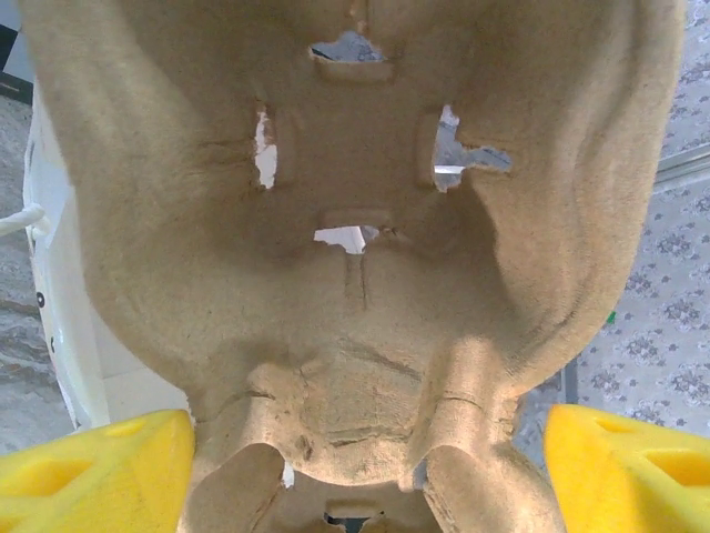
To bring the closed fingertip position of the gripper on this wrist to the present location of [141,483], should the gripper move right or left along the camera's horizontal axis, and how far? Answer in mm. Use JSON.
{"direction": "left", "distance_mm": 39}

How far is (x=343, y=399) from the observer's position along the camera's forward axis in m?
0.090

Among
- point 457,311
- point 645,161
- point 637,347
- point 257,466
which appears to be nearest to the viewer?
point 645,161

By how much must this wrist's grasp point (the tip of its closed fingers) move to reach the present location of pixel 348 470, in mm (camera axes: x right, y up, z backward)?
(-4, -9, -1)

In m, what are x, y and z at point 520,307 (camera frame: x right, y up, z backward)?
(0.033, -0.008, -0.090)

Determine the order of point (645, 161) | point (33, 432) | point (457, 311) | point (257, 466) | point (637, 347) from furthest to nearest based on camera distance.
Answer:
1. point (637, 347)
2. point (33, 432)
3. point (257, 466)
4. point (457, 311)
5. point (645, 161)

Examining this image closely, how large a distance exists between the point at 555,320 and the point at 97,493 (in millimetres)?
83

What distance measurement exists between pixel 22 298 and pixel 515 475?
40.9 cm

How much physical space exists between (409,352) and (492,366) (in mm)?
17

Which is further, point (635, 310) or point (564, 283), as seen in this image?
point (635, 310)

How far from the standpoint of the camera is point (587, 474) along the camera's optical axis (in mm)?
77

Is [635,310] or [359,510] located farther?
[635,310]

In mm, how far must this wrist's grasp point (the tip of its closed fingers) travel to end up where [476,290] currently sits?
39

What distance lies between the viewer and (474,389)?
0.089 m

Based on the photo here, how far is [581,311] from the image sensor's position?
83mm

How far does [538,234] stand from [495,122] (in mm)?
25

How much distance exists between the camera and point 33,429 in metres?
0.347

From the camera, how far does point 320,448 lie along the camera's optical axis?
3.67 inches

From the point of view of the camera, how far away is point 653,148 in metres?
0.072

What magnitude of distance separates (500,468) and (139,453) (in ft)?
0.244

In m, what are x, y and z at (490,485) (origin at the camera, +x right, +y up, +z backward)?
(0.031, -0.052, -0.102)

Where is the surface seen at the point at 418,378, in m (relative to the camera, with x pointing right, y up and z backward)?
(0.012, -0.023, -0.090)

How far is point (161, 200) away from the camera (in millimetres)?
78

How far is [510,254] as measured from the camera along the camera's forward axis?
0.091 m

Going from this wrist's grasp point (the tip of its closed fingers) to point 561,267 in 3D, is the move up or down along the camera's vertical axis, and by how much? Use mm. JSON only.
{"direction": "up", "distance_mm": 35}

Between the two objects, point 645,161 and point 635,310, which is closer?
point 645,161

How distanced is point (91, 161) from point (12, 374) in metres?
0.376
